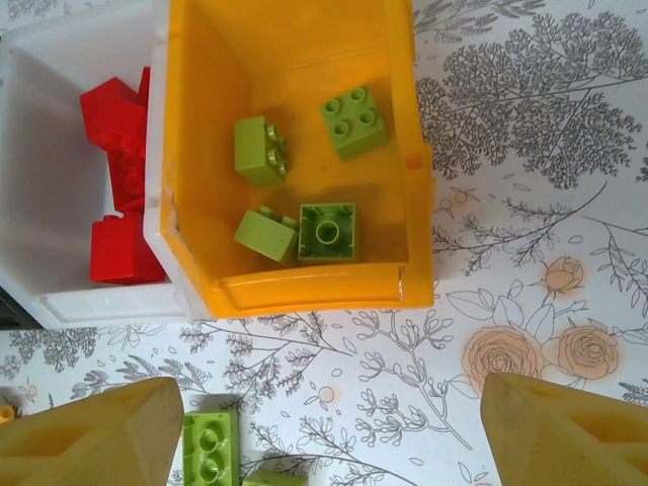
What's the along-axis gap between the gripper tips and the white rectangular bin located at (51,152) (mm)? Approx. 187 millimetres.
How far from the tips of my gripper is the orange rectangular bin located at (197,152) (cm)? Close to 15.3 centimetres.
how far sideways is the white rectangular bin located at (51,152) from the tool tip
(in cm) Something like 17.9 centimetres left.
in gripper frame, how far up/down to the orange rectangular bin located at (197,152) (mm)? The gripper should go 28 millimetres up.
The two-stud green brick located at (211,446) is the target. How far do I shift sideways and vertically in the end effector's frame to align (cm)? You'd move 6.9 centimetres left and 13.5 centimetres down.
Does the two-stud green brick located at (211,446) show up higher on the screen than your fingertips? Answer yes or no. No.
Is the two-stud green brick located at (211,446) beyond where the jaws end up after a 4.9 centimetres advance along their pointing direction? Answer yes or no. Yes
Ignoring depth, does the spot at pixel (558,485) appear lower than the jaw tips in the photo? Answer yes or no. Yes.
